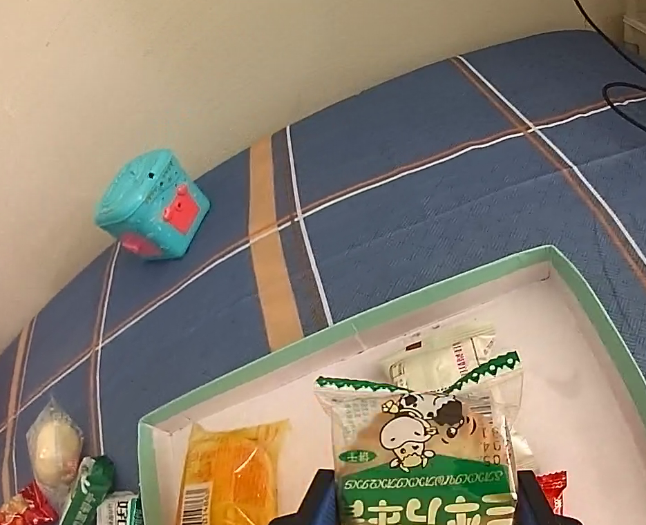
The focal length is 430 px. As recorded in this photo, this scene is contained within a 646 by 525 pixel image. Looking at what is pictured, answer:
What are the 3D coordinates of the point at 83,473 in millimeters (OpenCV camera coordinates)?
(-195, 142, 263)

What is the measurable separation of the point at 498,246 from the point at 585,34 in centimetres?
35.7

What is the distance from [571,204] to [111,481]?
1.290 feet

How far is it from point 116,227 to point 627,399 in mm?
411

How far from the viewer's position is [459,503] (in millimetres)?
88

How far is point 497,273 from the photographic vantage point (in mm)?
223

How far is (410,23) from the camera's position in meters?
0.42

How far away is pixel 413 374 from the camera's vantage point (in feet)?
0.69

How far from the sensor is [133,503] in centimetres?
24.0

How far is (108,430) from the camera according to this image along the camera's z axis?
31.7cm

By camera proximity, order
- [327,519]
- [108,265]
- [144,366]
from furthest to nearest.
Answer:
1. [108,265]
2. [144,366]
3. [327,519]

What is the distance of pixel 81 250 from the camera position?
1.738 ft

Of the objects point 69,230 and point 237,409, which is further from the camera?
point 69,230

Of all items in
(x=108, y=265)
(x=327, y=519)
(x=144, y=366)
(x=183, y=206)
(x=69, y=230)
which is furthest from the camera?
(x=69, y=230)

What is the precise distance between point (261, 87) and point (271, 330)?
29.2 centimetres

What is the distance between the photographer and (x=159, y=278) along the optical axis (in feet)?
1.30

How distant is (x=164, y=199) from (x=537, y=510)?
0.37m

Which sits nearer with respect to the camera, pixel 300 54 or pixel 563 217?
pixel 563 217

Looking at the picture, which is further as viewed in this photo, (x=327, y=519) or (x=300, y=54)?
(x=300, y=54)

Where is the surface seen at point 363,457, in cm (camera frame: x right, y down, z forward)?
(1.0, 5.1, 10.4)

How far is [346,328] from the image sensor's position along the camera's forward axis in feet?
0.79

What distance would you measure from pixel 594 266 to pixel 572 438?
110mm

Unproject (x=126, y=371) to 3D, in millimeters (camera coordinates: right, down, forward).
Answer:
(-180, 84, 344)
